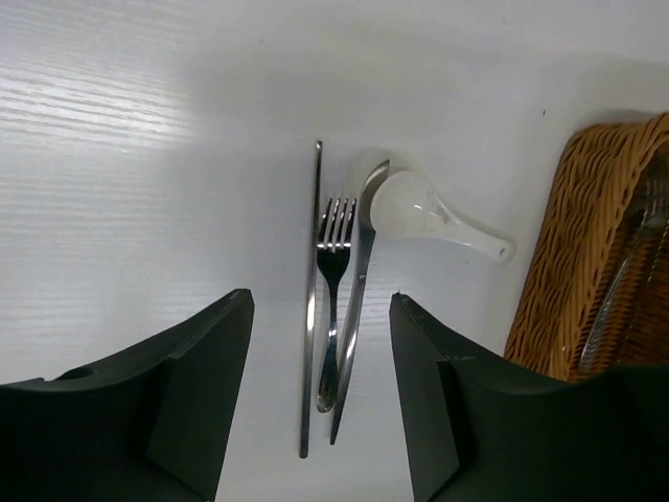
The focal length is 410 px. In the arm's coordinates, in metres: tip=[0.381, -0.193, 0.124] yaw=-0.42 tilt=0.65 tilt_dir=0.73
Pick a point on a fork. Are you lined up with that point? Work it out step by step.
Fork: pixel (332, 250)
Spot straight below the gripper: (270, 230)
Error right in the image ≈ 0.040 m
Error up in the image ≈ -0.015 m
Image right, in the arm's axes = (cos(yaw), sin(yaw)) = (cos(-0.42), sin(-0.42)) = (0.913, -0.408)
Image up, in the arm's axes = (-sin(yaw), cos(yaw)) = (0.408, 0.913)
Move = error right × image right + error up × image up = 0.040 × (0.913, -0.408) + (-0.015) × (0.408, 0.913) = (0.030, -0.030) m
New position = tip + move = (0.381, -0.193) + (0.030, -0.030) = (0.411, -0.223) m
Distance to move = √(0.030² + (-0.030)²) = 0.042 m
Lined up (within 0.02 m)? 0.042 ≥ 0.02, so no
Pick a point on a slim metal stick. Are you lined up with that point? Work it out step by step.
Slim metal stick: pixel (309, 319)
Spot straight below the gripper: (270, 230)
Error right in the image ≈ 0.024 m
Error up in the image ≈ -0.065 m
Image right, in the arm's axes = (cos(yaw), sin(yaw)) = (cos(-0.42), sin(-0.42)) = (0.913, -0.408)
Image up, in the arm's axes = (-sin(yaw), cos(yaw)) = (0.408, 0.913)
Move = error right × image right + error up × image up = 0.024 × (0.913, -0.408) + (-0.065) × (0.408, 0.913) = (-0.005, -0.069) m
New position = tip + move = (0.381, -0.193) + (-0.005, -0.069) = (0.376, -0.262) m
Distance to move = √((-0.005)² + (-0.069)²) = 0.069 m
Lined up (within 0.02 m)? 0.069 ≥ 0.02, so no
